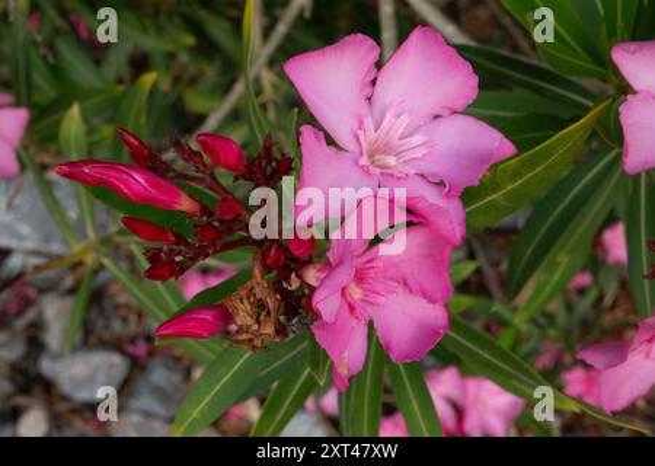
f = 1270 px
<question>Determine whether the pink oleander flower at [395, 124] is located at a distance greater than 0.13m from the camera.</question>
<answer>yep</answer>
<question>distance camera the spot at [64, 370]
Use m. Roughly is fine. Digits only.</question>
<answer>0.53</answer>
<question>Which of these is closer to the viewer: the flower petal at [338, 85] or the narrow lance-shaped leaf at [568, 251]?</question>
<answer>flower petal</answer>
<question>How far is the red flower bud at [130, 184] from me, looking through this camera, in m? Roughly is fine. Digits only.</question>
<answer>0.25</answer>
